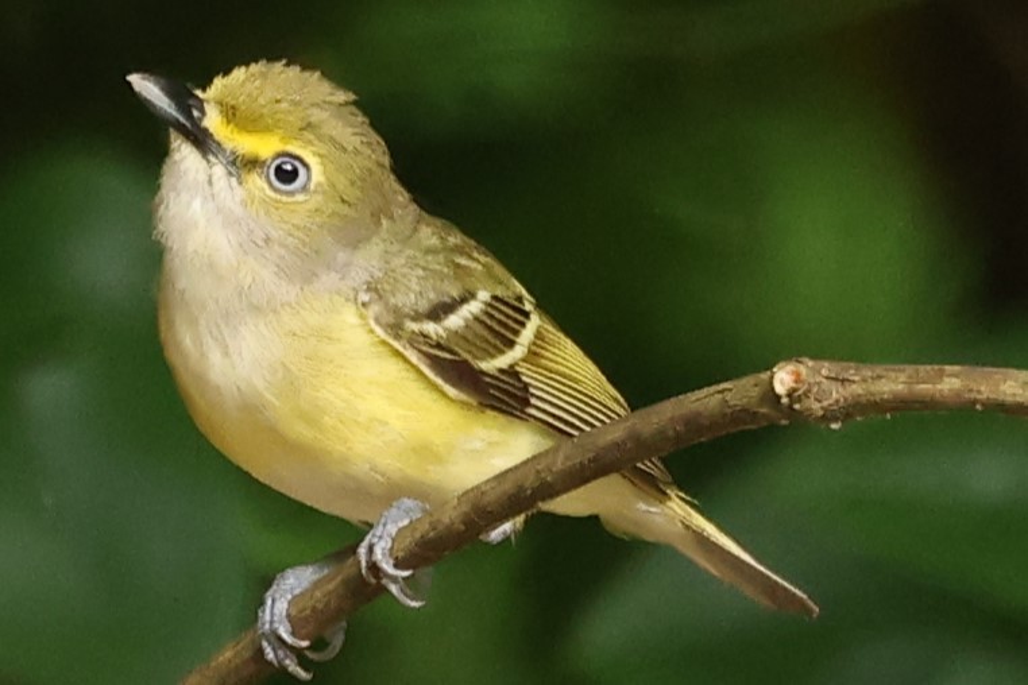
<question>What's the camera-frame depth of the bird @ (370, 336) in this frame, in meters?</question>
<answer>0.318 m</answer>
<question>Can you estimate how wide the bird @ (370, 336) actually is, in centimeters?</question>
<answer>3.9 cm</answer>
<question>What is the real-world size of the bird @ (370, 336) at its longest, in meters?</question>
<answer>0.108 m</answer>
